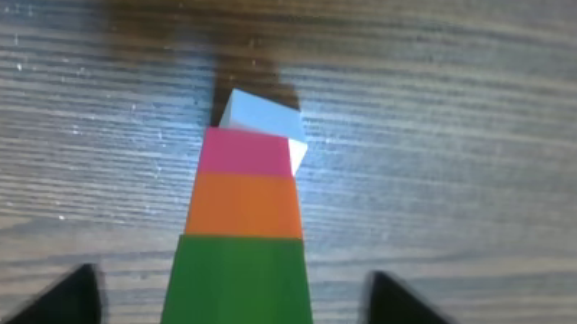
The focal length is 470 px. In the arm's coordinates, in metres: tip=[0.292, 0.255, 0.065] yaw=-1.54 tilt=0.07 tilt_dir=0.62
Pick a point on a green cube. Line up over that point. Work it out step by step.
Green cube: at (235, 294)
Spot straight below the gripper: (231, 292)
Error right in the image ≈ 0.001 m
Error up in the image ≈ 0.010 m
Image right, in the arm's axes = (cos(yaw), sin(yaw)) = (cos(-1.54), sin(-1.54)) = (0.031, -1.000)
Image up, in the arm's axes = (-sin(yaw), cos(yaw)) = (1.000, 0.031)
Move = error right · image right + error up · image up = 0.001 · (0.031, -1.000) + 0.010 · (1.000, 0.031) = (0.010, -0.001) m
Goal = tip + move = (0.292, 0.255) + (0.010, -0.001) = (0.302, 0.254) m
Distance to move = √(0.010² + (-0.001)²) = 0.010 m
Lined up before moving (within 0.02 m)? 0.010 < 0.02, so yes
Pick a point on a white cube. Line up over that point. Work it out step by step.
White cube: at (264, 114)
Spot straight below the gripper: (231, 292)
Error right in the image ≈ 0.007 m
Error up in the image ≈ 0.013 m
Image right, in the arm's axes = (cos(yaw), sin(yaw)) = (cos(-1.54), sin(-1.54)) = (0.031, -1.000)
Image up, in the arm's axes = (-sin(yaw), cos(yaw)) = (1.000, 0.031)
Move = error right · image right + error up · image up = 0.007 · (0.031, -1.000) + 0.013 · (1.000, 0.031) = (0.013, -0.007) m
Goal = tip + move = (0.292, 0.255) + (0.013, -0.007) = (0.305, 0.248) m
Distance to move = √(0.013² + (-0.007)²) = 0.015 m
Lined up before moving (within 0.02 m)? 0.015 < 0.02, so yes
